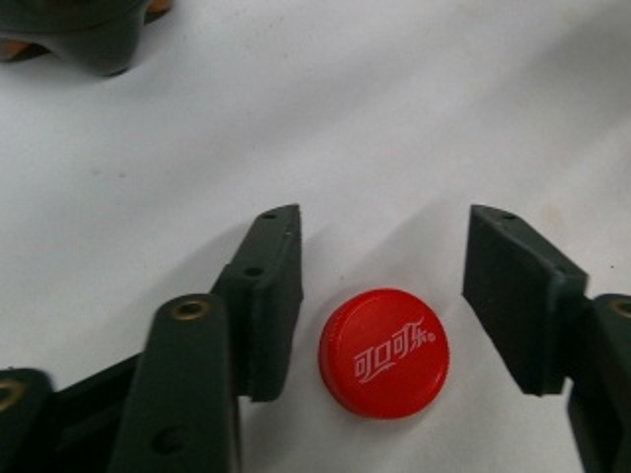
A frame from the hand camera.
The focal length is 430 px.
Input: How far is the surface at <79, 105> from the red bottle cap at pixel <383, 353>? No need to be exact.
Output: 104 mm
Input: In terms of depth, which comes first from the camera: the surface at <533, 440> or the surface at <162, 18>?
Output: Closer: the surface at <533, 440>
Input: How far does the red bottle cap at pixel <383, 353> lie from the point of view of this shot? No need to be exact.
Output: Estimated at 105 mm.
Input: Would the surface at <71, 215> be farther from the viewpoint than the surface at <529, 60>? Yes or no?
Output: No
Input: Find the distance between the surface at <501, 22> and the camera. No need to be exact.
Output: Depth: 153 mm.
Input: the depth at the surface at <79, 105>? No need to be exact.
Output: It's roughly 121 mm from the lens.
